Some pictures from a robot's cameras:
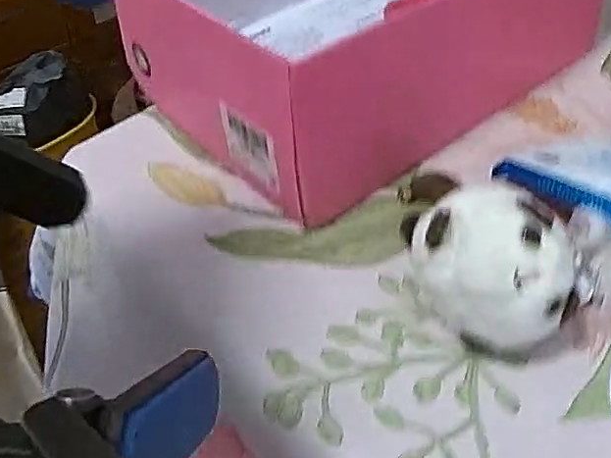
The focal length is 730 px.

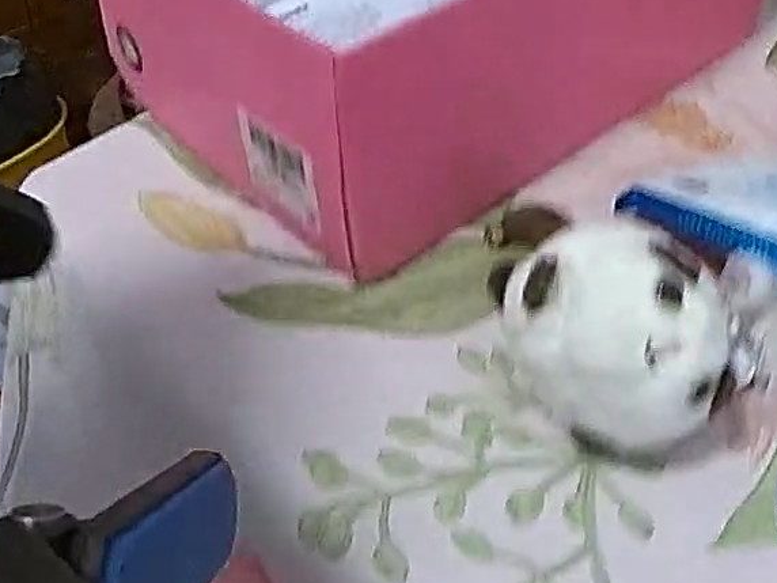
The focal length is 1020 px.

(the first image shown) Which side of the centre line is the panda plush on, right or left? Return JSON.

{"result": "right"}

